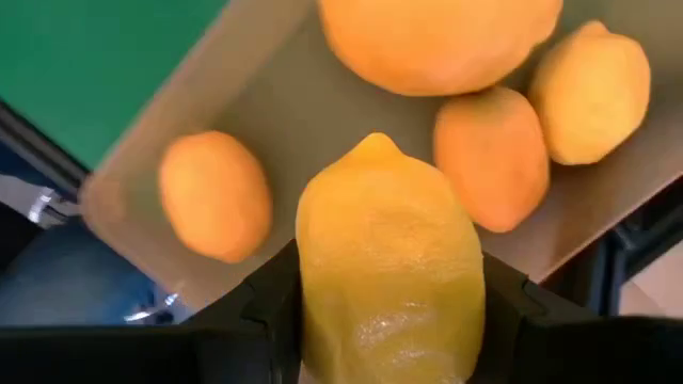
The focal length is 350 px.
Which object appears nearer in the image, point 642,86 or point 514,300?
point 514,300

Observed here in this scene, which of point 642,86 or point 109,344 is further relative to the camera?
point 642,86

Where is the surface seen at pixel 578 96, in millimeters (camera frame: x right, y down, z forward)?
(111, -45, 161)

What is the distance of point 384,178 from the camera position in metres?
0.084

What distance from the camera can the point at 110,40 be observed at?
0.712 feet

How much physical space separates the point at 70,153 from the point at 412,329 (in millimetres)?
261

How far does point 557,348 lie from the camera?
0.055 metres

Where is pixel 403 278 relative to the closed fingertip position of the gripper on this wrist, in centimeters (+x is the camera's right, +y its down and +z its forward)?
(0.3, -0.1, -3.6)

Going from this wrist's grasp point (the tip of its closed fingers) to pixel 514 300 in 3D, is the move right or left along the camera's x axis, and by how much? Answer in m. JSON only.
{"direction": "right", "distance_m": 0.023}

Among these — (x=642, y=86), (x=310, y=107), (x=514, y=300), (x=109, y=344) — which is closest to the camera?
(x=109, y=344)

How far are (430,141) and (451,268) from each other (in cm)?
15.4

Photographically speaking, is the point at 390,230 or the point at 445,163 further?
the point at 445,163

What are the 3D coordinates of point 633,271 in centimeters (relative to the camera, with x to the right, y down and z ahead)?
(18.3, 4.9, 21.5)

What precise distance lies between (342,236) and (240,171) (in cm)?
12.4

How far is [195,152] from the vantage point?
0.181m

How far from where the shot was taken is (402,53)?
0.493 feet

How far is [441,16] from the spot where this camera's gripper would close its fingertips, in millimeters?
100

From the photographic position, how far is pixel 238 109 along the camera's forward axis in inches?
8.65

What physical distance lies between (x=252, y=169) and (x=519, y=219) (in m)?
0.145

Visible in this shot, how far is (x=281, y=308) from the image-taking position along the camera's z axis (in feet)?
0.206

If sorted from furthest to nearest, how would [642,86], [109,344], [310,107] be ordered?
[310,107] → [642,86] → [109,344]

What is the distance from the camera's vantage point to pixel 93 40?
217 mm

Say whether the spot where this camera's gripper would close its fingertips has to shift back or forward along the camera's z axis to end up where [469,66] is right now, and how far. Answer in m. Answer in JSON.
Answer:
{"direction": "forward", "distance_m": 0.043}

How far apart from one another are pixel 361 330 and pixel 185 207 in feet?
0.456

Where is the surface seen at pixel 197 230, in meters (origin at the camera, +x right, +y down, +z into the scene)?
(-0.075, 0.020, 0.182)

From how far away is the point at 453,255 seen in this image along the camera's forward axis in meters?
0.076

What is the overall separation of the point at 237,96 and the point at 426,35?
0.409ft
